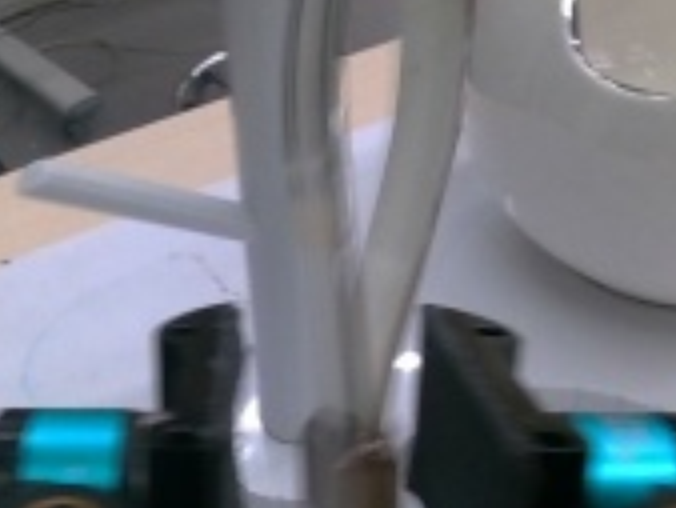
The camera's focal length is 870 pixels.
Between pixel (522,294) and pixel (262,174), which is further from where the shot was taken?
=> Pixel (522,294) lies farther out.
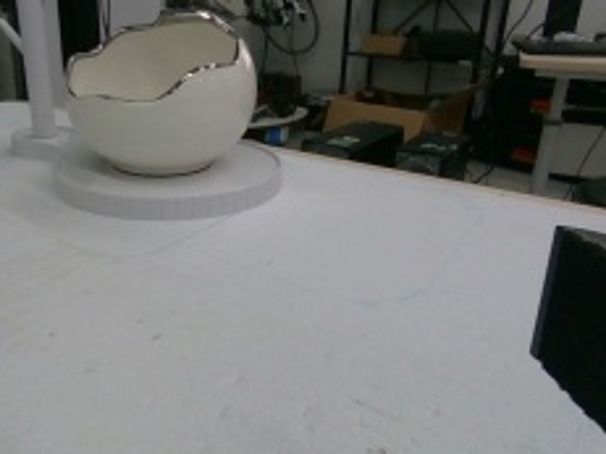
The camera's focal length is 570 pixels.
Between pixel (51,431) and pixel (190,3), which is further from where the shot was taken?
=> Pixel (190,3) lies farther out.
